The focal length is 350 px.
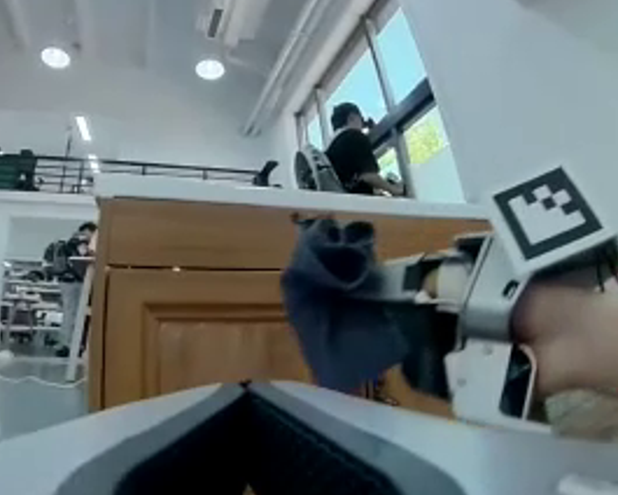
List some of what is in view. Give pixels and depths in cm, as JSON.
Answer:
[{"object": "cabinet", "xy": [169, 300], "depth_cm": 32.3}]

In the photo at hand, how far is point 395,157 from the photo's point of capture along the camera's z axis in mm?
4253

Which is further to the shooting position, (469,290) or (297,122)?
(297,122)

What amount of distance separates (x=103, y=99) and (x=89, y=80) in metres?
0.542

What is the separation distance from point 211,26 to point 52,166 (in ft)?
14.142

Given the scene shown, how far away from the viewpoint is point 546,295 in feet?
0.637

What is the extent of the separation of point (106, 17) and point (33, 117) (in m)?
2.737

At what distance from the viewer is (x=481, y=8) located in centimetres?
260.1

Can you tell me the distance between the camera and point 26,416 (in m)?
1.017

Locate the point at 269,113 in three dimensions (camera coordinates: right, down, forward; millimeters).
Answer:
(-760, -2781, 6922)

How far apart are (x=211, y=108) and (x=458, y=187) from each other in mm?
5673

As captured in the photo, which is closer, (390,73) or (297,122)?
(390,73)

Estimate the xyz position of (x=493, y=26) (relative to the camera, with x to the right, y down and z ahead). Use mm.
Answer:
(1615, -1769, 2543)

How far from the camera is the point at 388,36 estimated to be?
430.3cm

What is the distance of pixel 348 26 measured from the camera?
4.722 meters

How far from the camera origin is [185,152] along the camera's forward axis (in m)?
6.883

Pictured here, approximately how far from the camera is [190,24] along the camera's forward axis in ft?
17.950

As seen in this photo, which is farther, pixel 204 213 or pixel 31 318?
pixel 31 318
